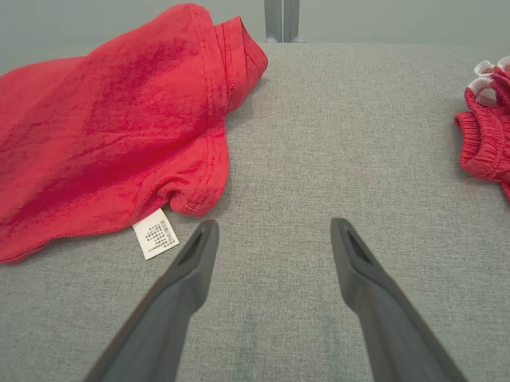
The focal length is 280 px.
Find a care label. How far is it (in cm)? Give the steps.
Position in the image: (156, 234)
Opposite edges: (138, 241), (171, 225)
Size in the image = √((171 − 138)² + (241 − 225)²) = 37 px
Physical size ≈ 2.6 cm
Distance from the camera = focal length × physical size / size in the image = 280 × 2.6 / 37 = 19.7 cm
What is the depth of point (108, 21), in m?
0.648
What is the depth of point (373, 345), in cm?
6.9
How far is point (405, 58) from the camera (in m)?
0.341
